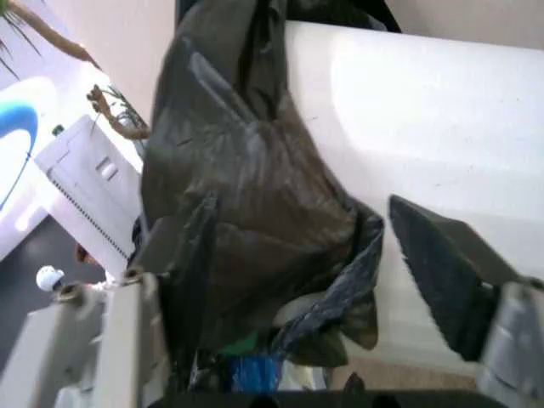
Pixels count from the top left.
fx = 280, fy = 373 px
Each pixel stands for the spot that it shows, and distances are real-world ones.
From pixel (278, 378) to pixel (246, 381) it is 8.9 centimeters.
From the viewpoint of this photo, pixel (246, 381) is 74.2 centimeters away.
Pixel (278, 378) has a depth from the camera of 71.7 centimeters.
